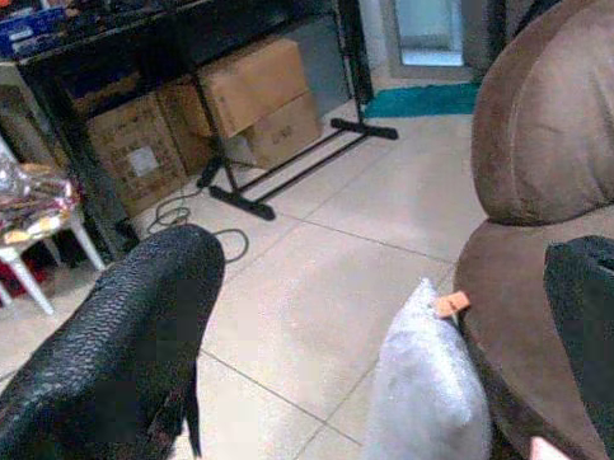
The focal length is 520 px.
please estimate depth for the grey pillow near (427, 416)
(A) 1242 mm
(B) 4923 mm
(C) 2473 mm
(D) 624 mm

D

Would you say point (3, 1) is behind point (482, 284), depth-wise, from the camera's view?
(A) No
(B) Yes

B

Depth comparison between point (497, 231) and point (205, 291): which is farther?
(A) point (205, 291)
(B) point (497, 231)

B

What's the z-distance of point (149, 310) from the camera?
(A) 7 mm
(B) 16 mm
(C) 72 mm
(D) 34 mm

C

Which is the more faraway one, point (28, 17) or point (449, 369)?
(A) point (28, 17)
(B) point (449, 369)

A

